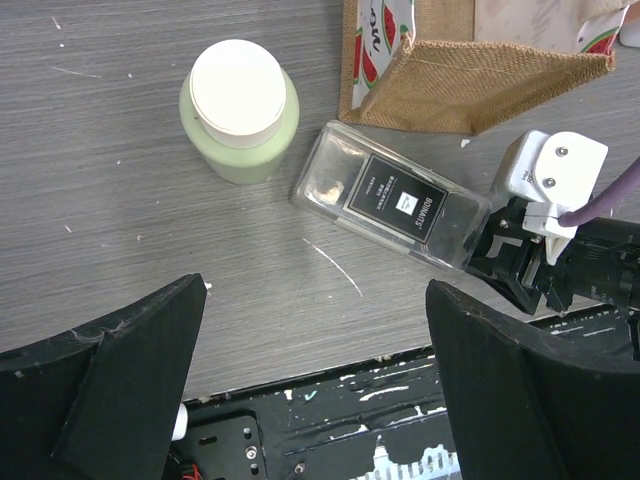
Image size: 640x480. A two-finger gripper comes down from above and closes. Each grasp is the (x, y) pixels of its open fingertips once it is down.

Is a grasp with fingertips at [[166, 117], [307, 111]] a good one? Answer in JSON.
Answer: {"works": true}

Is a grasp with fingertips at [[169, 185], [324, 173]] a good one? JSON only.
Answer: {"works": false, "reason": "misses"}

